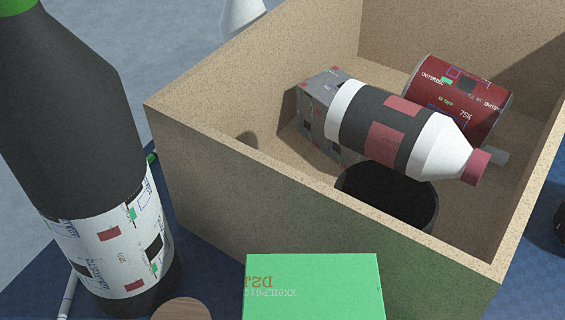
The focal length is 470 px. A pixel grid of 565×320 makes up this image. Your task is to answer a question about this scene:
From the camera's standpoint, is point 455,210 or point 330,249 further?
point 455,210

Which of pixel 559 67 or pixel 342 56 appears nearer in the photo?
pixel 559 67

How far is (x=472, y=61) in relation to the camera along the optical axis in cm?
62.6

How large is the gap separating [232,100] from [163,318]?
0.225 meters

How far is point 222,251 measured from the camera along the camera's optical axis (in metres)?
0.493

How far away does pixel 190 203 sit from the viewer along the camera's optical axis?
0.467 metres

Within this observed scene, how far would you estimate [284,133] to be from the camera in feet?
2.010

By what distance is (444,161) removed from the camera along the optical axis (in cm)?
38.1

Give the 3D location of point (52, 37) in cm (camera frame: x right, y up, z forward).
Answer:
(-13.2, 7.0, 26.9)

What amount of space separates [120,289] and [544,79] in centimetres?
54.2

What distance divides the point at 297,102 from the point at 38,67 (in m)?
0.350

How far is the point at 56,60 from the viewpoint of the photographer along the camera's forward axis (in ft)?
0.888

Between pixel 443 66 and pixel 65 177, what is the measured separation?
0.416 m

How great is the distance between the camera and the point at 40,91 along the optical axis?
269mm

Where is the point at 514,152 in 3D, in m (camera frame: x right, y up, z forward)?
(0.286, 0.009, 0.582)

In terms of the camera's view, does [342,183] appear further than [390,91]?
No

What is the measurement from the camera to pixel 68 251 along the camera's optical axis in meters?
0.368
